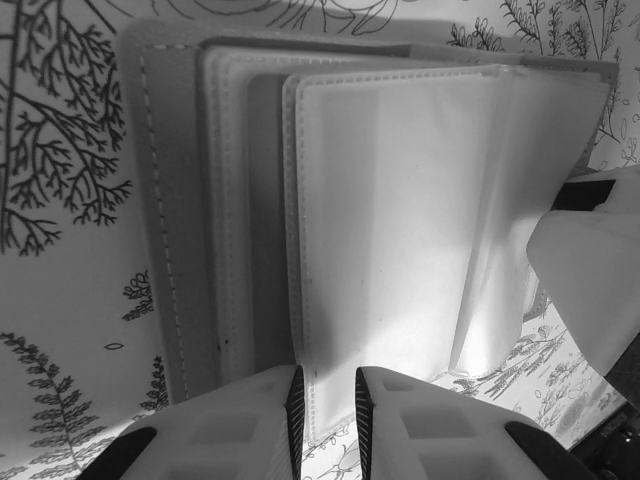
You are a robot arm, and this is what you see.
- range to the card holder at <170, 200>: 6.8 centimeters.
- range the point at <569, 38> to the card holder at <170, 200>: 13.3 centimeters.
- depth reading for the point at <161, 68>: 6.0 centimeters.
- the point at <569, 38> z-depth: 12.4 centimeters.
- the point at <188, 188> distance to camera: 6.9 centimeters.
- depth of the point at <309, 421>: 10.5 centimeters.
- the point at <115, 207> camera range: 7.1 centimeters.
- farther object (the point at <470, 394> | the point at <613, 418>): The point at <613, 418>.
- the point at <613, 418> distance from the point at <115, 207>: 47.4 centimeters.
